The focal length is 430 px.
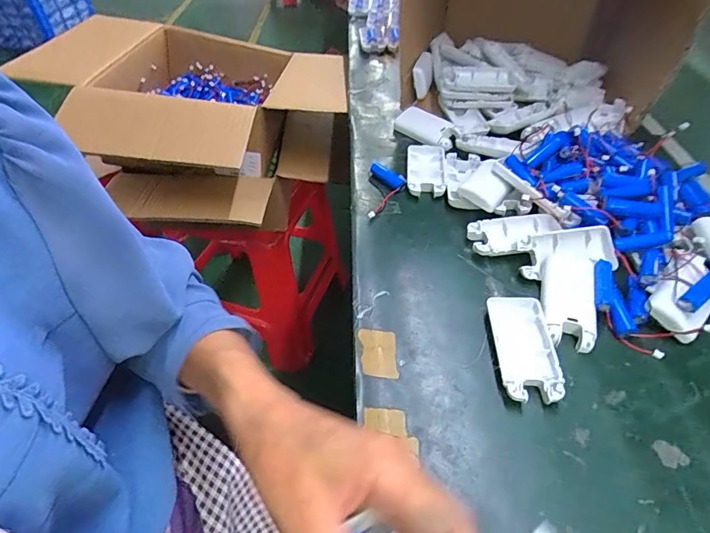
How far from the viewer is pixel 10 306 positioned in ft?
0.63

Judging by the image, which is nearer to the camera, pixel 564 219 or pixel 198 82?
pixel 564 219

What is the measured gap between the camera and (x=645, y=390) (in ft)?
1.08

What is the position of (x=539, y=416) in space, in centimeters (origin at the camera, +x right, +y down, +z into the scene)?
(13.7, 11.2, 32.1)

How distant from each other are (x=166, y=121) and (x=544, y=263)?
0.51 m

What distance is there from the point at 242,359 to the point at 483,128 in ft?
1.46

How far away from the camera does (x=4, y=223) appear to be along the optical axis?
18.4cm

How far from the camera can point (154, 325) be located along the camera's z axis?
281mm

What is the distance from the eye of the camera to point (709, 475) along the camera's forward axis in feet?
0.95

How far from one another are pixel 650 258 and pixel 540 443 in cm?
21.1

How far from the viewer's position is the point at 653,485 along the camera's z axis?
286 mm

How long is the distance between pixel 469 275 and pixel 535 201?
0.353 ft

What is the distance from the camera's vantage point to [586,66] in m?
0.59

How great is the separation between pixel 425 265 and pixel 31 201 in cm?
31.7

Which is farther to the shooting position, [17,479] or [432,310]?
[432,310]

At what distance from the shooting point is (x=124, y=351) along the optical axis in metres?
0.27

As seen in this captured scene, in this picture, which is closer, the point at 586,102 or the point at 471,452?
the point at 471,452

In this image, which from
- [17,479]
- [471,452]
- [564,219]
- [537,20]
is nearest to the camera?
[17,479]

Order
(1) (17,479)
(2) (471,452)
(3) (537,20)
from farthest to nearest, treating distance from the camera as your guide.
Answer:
(3) (537,20) > (2) (471,452) > (1) (17,479)

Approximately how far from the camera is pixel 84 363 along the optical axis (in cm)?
24.9

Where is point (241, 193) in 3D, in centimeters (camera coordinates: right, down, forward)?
(-20.7, -13.3, 78.8)

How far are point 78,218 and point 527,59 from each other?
0.60m

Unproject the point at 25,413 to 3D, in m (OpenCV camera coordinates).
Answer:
(-0.135, 0.060, 0.178)
